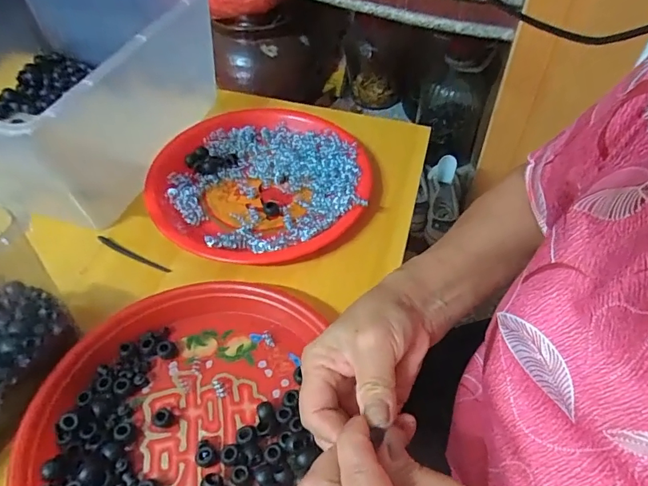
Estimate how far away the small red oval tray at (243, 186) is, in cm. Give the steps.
Edges: (144, 185), (373, 185)
True size across the line of sight ≈ 24.6 cm
Size in the image = 373 - 144 = 229 px
Focal length ≈ 450 px
Distance from the camera = focal length × true size / size in the image = 450 × 24.6 / 229 = 48.3 cm
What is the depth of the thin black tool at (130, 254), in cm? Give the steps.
Edges: (97, 237), (169, 273)
True size across the line of sight ≈ 7.8 cm
Size in the image = √((169 - 97)² + (273 - 237)²) = 80 px
Distance from the camera = focal length × true size / size in the image = 450 × 7.8 / 80 = 43.9 cm
